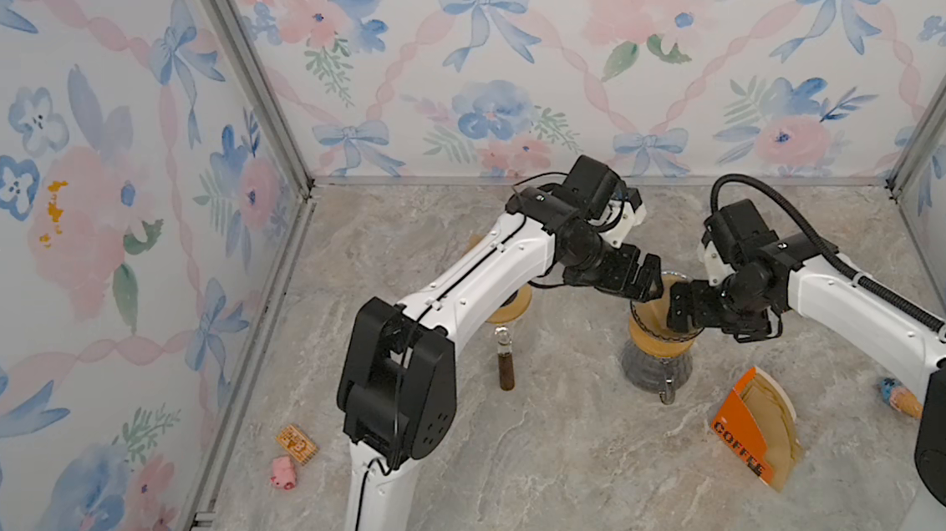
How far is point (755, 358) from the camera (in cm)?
100.2
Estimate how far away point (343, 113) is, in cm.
115.6
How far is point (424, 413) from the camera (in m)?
0.525
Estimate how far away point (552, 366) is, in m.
0.987
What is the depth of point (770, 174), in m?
1.284
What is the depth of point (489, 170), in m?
1.270
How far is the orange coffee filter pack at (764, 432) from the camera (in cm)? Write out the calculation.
Opposite edges: (738, 459), (791, 405)
Actual span: about 10.8 cm
Span in the image = sqrt((791 - 738)^2 + (459 - 405)^2) = 76 px
Focal length: about 620 px
Distance from the camera = focal length * actual span / span in the image = 620 * 10.8 / 76 = 88.1 cm
